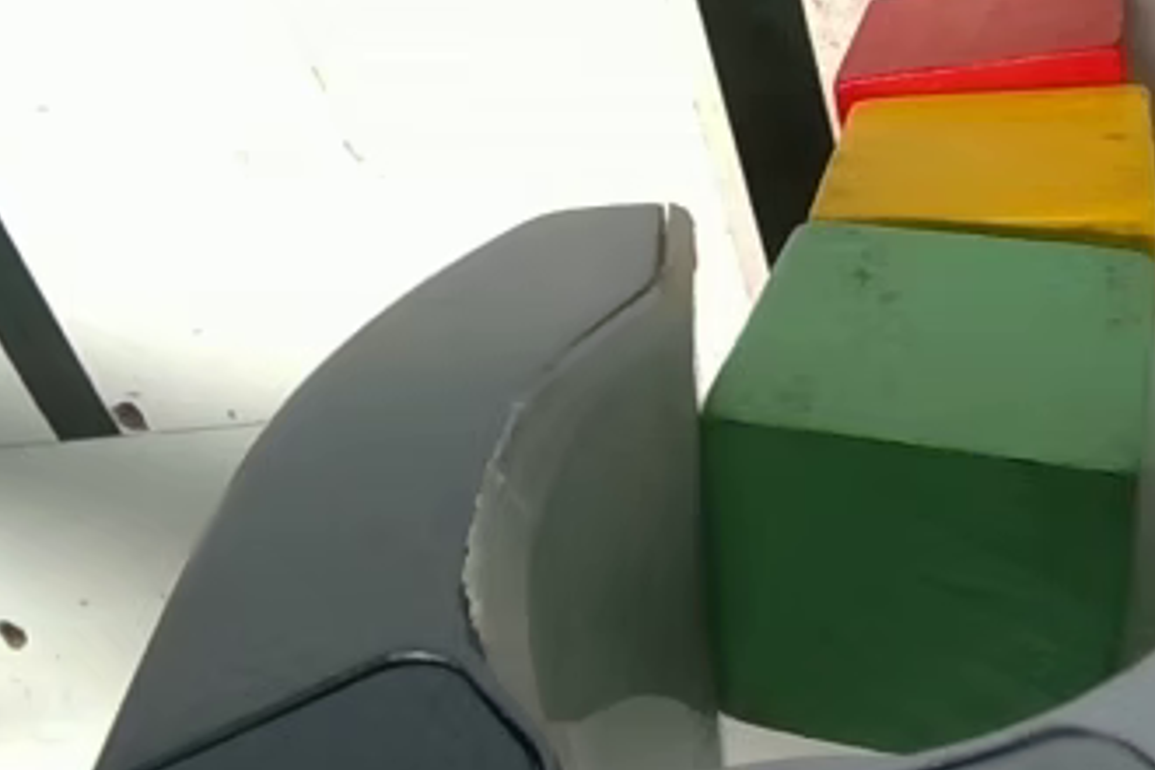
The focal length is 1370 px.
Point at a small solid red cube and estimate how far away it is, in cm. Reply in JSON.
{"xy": [1037, 29], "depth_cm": 19.8}
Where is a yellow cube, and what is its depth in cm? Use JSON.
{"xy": [1009, 162], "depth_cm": 17.0}
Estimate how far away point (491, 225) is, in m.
0.271
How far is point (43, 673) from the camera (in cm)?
39.0
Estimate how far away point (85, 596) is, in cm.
36.7
